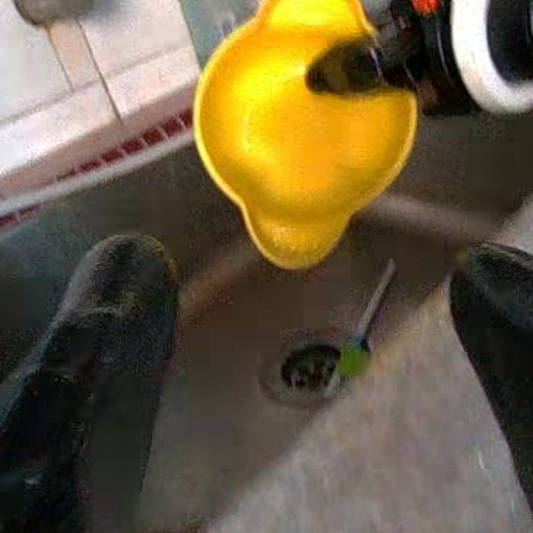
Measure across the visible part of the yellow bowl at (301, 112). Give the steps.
Physical span ≈ 10.9 cm
Endpoints: (222, 43), (385, 187)
Apparent span = √((385 - 222)² + (187 - 43)²) = 217 px
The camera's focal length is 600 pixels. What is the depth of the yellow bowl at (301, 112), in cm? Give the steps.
Depth = focal length × physical span / apparent span = 600 × 10.9 / 217 = 30.1 cm
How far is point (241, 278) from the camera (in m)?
0.534
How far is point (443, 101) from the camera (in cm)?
25.6
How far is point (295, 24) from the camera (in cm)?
29.5
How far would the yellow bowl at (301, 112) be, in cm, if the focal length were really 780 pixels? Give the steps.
Depth = focal length × physical span / apparent span = 780 × 10.9 / 217 = 39.2 cm
